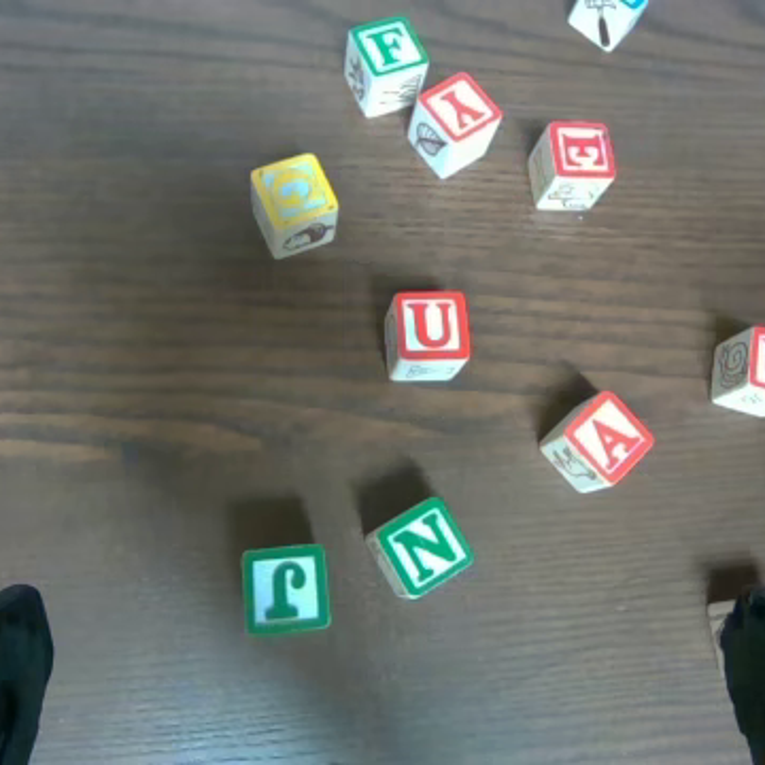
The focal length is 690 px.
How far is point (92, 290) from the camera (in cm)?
30.4
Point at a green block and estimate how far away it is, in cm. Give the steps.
Position in the image: (283, 570)
Opposite edges: (244, 593), (327, 586)
Size in pixels = √((327 − 244)² + (593 − 586)²) = 83 px
Real size ≈ 3.0 cm
Distance from the camera = focal length × real size ÷ size in pixels = 690 × 3.0 ÷ 83 = 24.9 cm
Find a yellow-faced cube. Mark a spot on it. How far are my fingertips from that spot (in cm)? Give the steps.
Where the fingertips would meet: pixel (374, 628), depth ≈ 9.5 cm
Yellow-faced cube: pixel (294, 192), depth ≈ 29.6 cm
Forward = object depth − fingertip depth = 29.6 − 9.5 = 20.1 cm
Right of the fingertips ≈ -3.6 cm
Down from the fingertips ≈ -11.6 cm
Total distance = √(forward² + right² + down²) = √(20.1² + (-3.6)² + (-11.6)²) = 23.5 cm
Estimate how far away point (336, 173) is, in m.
0.337
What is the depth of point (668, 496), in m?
0.314
